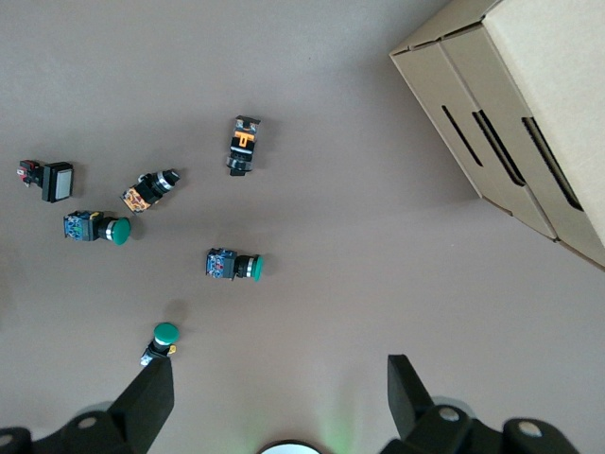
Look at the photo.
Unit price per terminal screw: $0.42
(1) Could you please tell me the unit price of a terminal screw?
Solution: $0.42
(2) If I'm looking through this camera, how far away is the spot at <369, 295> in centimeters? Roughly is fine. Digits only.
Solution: 58
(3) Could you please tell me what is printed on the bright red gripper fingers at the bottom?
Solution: The gripper fingers are actually black rather than red, and no printing can be seen on them.
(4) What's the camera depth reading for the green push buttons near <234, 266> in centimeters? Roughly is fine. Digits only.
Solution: 53
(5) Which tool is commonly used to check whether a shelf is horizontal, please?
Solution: A spirit level
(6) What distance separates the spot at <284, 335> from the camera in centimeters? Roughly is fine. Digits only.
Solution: 61
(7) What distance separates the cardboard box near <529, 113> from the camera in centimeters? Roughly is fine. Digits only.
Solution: 25
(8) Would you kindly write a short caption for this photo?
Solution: A robot gripper's view of small components spread over a grey work surface.
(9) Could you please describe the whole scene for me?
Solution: Several small electrical-looking parts, some with green round caps, are scattered across a plain grey surface. A cardboard box with dark slots sits at the upper right, and black gripper fingers reach in from the bottom edge.
